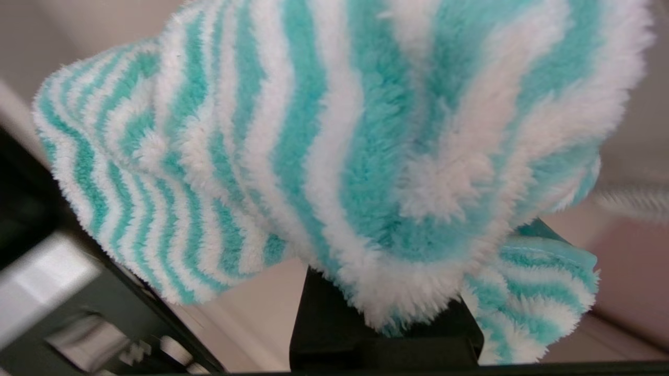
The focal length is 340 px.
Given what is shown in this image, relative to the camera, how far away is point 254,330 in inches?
14.11

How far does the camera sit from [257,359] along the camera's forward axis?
0.37 m

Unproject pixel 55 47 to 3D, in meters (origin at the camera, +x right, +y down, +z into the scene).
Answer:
(-0.278, -0.140, 0.332)

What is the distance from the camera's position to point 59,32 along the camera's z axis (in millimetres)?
334

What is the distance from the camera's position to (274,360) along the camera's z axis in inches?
14.56

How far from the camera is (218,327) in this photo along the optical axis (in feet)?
1.14

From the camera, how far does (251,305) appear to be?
35.4 cm

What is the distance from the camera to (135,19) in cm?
34.3

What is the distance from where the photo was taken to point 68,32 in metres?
0.33

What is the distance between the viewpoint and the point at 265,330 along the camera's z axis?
14.21 inches
